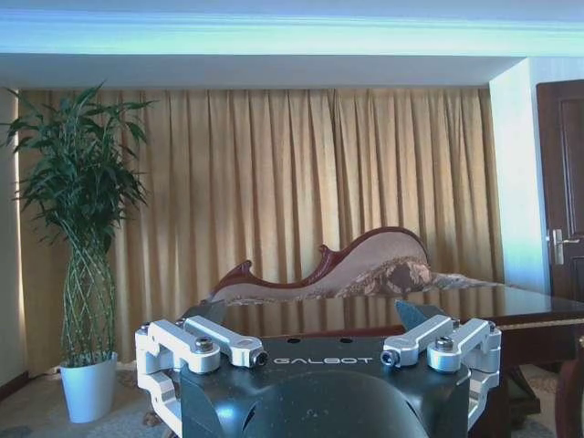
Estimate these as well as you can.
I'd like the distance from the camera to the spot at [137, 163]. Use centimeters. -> Around 303.2 cm.
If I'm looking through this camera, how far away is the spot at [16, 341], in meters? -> It's 2.767 m away.
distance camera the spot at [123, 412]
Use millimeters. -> The spot at [123, 412] sits about 2264 mm away.
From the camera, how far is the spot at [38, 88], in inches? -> The depth is 108.4 in.
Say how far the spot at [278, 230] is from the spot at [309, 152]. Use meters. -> It comes to 0.743 m.
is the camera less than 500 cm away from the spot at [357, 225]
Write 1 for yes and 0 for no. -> 1
